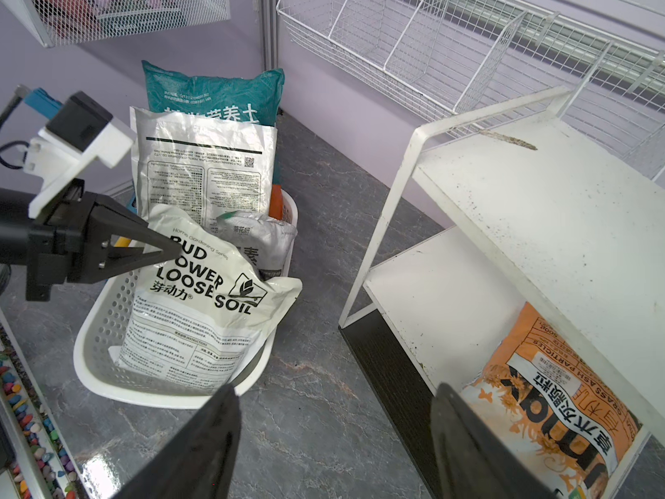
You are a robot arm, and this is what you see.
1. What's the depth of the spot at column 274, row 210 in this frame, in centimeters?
48 cm
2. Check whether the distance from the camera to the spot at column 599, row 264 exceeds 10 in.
no
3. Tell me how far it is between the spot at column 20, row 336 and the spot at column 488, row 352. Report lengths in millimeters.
646 mm
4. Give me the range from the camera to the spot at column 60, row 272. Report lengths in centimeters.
21 cm
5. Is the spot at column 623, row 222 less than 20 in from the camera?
yes
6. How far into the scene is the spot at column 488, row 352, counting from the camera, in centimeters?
32 cm
